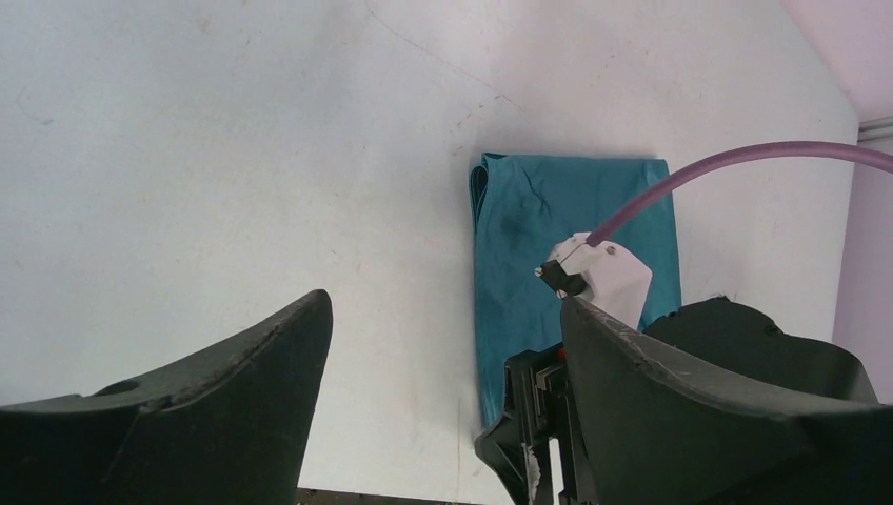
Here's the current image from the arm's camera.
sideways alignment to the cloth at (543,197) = 8.0 cm to the right
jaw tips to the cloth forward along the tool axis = 19.1 cm
